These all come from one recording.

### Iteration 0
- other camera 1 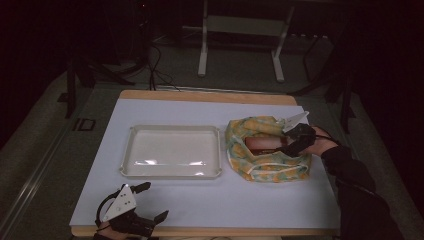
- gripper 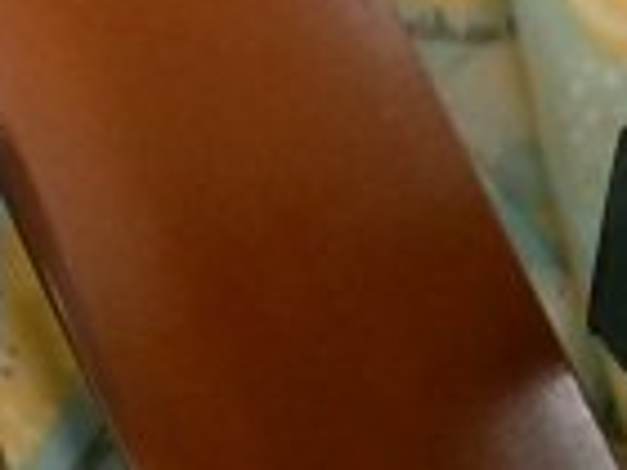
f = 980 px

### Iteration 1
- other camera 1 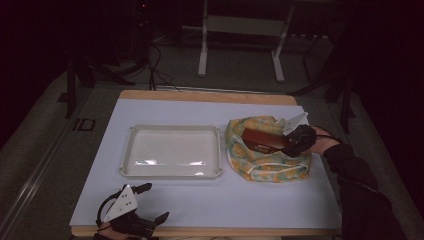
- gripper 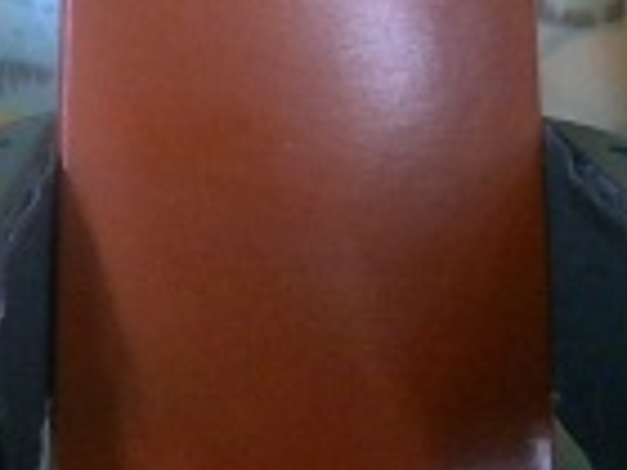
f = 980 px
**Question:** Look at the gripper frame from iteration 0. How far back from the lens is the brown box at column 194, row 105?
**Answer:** 9.0 cm or so.

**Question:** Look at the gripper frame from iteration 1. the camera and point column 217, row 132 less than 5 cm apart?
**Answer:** No.

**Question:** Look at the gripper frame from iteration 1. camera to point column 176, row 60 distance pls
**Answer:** 9.0 cm.

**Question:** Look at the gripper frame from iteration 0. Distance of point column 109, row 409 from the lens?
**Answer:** It's 9.2 cm away.

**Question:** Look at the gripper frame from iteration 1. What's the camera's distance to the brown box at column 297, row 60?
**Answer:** That's 9.2 cm.

